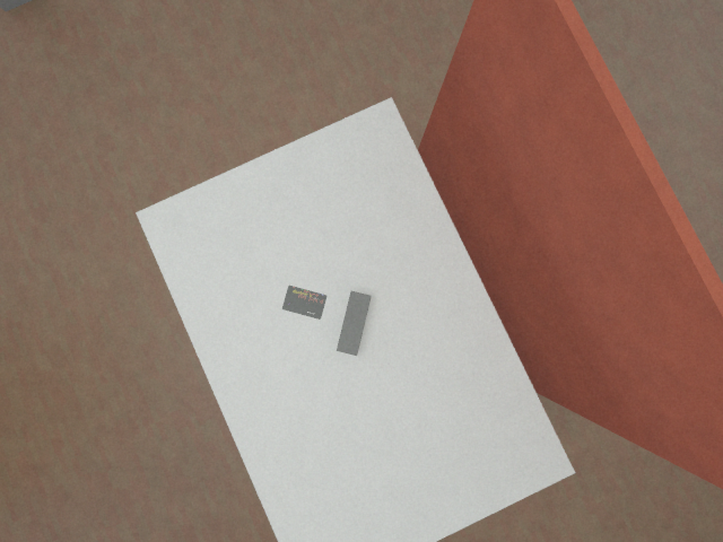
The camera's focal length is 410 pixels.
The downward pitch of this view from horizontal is 86 deg.
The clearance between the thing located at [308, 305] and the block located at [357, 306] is 4.7 centimetres.
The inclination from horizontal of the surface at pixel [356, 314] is 0 deg.
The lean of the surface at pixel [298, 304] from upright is 90 deg.
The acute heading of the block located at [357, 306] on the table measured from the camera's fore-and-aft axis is 12 deg.
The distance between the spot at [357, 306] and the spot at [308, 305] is 10.9 centimetres.
